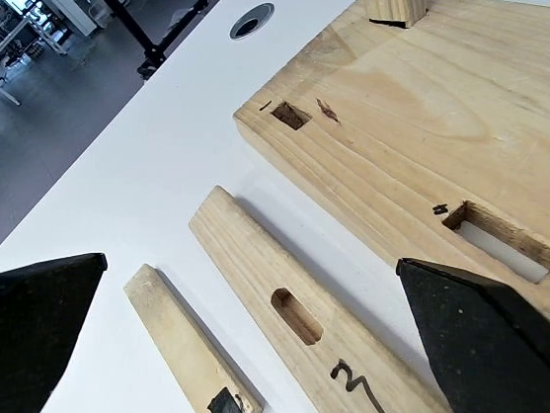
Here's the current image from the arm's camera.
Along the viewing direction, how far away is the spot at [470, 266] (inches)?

4.3 inches

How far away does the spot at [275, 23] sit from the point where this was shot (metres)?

0.347 metres

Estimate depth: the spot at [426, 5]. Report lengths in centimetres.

19.4 centimetres

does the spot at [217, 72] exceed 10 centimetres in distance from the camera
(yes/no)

Yes

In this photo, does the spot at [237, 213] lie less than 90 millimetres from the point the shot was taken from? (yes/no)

No

